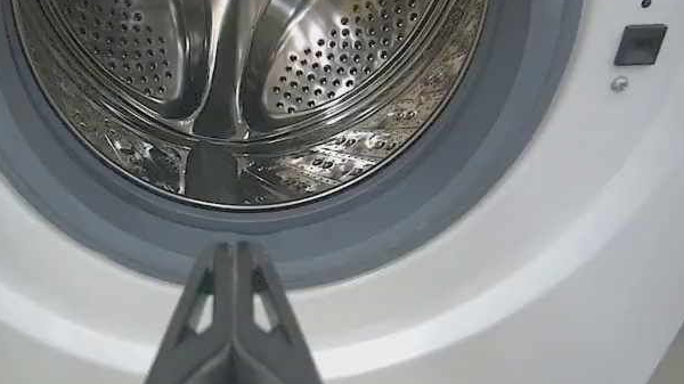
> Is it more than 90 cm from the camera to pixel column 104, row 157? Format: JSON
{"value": false}
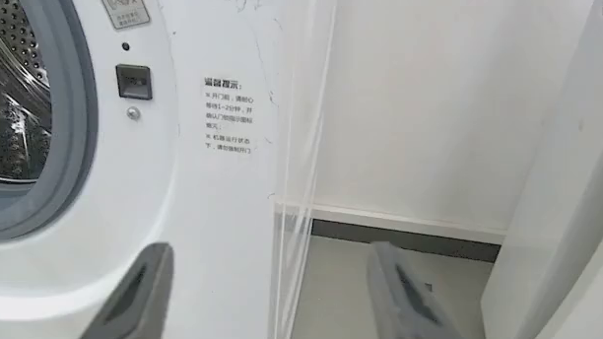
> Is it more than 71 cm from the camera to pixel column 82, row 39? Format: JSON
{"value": false}
